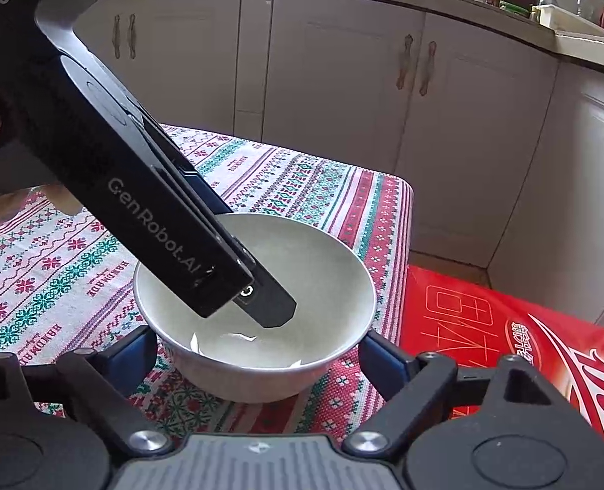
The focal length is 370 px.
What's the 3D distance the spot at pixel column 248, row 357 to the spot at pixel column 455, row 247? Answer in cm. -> Approximately 103.8 cm.
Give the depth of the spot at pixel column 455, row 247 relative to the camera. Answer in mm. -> Approximately 1082 mm.
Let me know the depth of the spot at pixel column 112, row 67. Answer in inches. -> Approximately 38.5 in.
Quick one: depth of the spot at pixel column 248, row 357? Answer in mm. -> Approximately 172 mm.
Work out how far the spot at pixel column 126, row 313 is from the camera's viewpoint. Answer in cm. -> Approximately 20.5 cm.
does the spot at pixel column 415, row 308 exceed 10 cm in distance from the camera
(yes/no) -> Yes.
